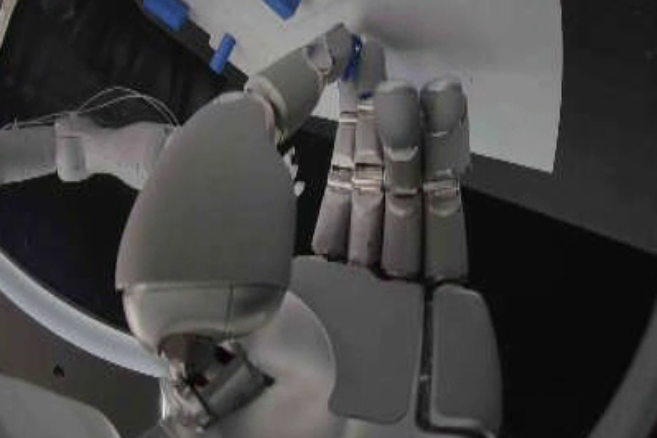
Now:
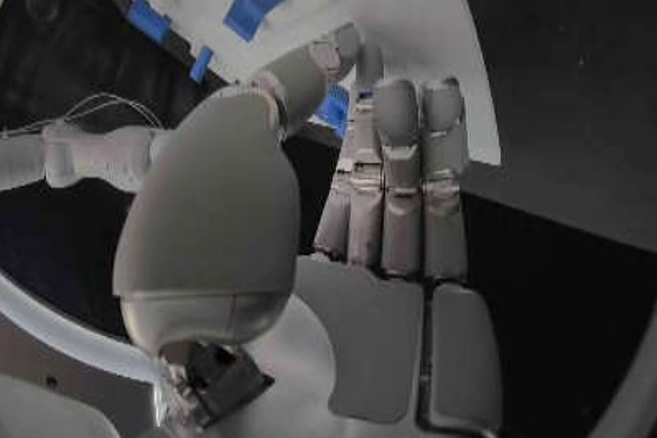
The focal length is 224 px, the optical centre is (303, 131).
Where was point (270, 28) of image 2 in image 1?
[312, 7]
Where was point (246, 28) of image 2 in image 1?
[286, 2]
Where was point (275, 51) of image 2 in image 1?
[312, 37]
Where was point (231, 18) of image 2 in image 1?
out of view
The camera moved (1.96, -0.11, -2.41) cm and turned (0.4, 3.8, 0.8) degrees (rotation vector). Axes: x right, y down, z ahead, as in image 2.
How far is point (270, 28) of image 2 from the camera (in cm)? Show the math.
Match in image 1: (312, 7)
Lens distortion: too large to triangulate
Depth ≈ 15.1 cm
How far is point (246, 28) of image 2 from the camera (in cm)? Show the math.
Match in image 1: (286, 2)
Lens distortion: too large to triangulate
Depth ≈ 13.5 cm
